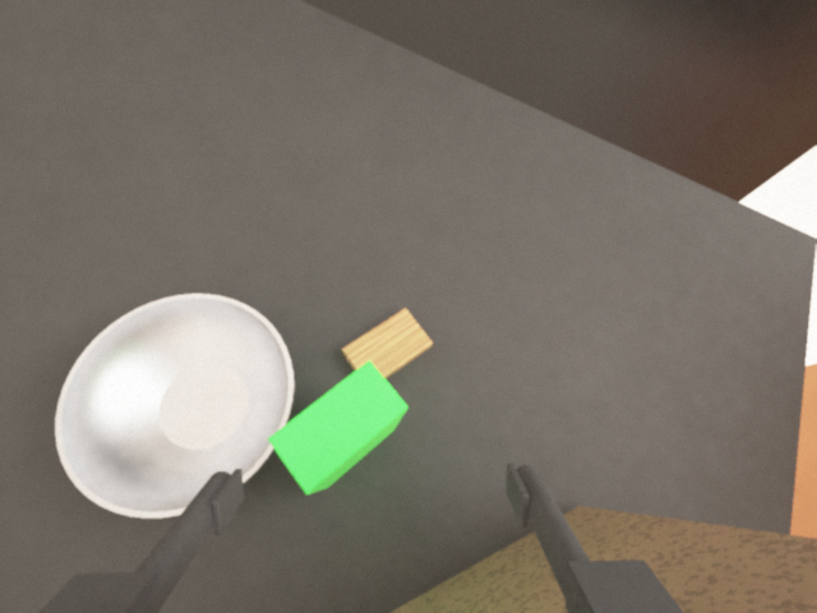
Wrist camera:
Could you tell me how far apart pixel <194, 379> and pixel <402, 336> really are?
Approx. 153 mm
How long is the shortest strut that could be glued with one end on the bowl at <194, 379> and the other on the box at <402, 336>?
Approx. 42 mm
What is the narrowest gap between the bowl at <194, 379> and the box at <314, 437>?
Approx. 9 mm
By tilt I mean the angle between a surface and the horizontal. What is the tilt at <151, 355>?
Approx. 39 degrees
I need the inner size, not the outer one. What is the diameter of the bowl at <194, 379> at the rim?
Approx. 129 mm
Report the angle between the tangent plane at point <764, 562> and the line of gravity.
Approx. 0 degrees
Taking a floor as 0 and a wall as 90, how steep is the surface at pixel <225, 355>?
Approx. 29 degrees
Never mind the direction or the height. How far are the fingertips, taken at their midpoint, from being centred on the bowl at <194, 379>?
Approx. 127 mm
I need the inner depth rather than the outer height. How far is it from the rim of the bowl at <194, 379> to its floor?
Approx. 40 mm
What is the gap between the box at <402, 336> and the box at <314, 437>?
Approx. 6 mm
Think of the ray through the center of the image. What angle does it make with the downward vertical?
Approx. 24 degrees
